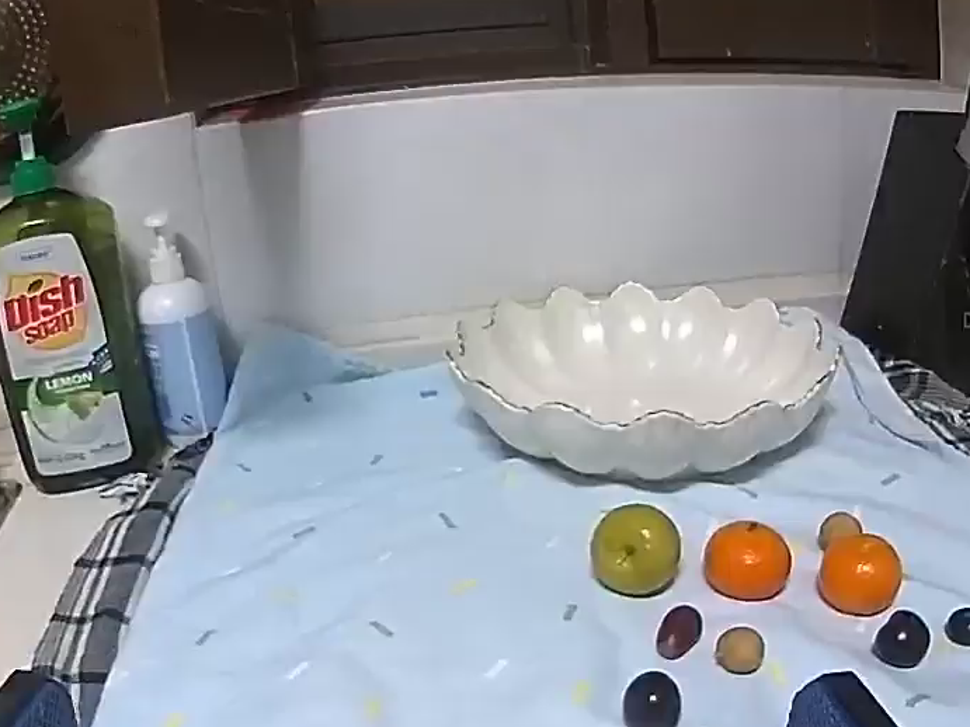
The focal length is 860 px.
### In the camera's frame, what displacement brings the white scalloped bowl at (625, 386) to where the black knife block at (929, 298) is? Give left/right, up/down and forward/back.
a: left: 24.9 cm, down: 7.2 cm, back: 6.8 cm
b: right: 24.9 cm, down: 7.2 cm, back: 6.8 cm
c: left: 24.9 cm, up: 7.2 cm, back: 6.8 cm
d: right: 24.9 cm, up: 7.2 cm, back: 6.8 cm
d

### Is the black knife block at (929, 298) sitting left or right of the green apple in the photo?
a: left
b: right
b

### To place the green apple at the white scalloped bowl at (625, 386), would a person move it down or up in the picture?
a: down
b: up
b

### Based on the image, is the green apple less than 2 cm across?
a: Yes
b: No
b

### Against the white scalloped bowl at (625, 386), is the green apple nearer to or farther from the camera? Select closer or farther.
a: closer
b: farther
a

